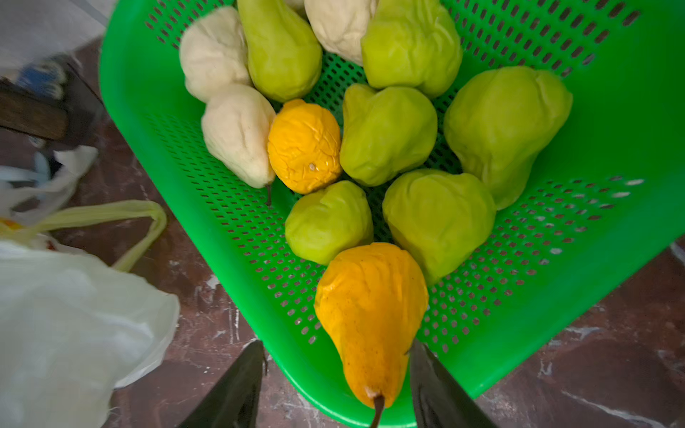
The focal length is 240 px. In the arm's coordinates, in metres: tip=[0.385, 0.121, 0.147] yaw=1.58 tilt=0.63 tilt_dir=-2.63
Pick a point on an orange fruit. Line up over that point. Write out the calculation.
Orange fruit: at (303, 146)
Going straight down, the gripper lands at: (358, 322)
Offset right in the picture ≈ -0.051 m
Offset up in the picture ≈ 0.106 m
Picture right, in the arm's axes = (cos(yaw), sin(yaw)) = (cos(1.58), sin(1.58)) = (-0.009, 1.000)
Picture up, in the arm's axes = (-sin(yaw), cos(yaw)) = (-1.000, -0.009)
Move = offset right · picture right + offset up · picture up = -0.051 · (-0.009, 1.000) + 0.106 · (-1.000, -0.009) = (-0.106, -0.052) m
New position = tip + move = (0.385, 0.121) + (-0.106, -0.052) = (0.279, 0.069) m
Length of the move = √((-0.106)² + (-0.052)²) = 0.118 m
Lined up before the move (within 0.02 m)? 0.118 ≥ 0.02, so no
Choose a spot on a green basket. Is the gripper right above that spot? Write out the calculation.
Green basket: at (598, 213)
Going straight down, the gripper lands at: (358, 322)
Offset right in the picture ≈ 0.116 m
Offset up in the picture ≈ 0.055 m
Picture right, in the arm's axes = (cos(yaw), sin(yaw)) = (cos(1.58), sin(1.58)) = (-0.009, 1.000)
Picture up, in the arm's axes = (-sin(yaw), cos(yaw)) = (-1.000, -0.009)
Move = offset right · picture right + offset up · picture up = 0.116 · (-0.009, 1.000) + 0.055 · (-1.000, -0.009) = (-0.056, 0.116) m
New position = tip + move = (0.385, 0.121) + (-0.056, 0.116) = (0.329, 0.237) m
Length of the move = √((-0.056)² + 0.116²) = 0.129 m
Lined up (within 0.02 m)? 0.129 ≥ 0.02, so no
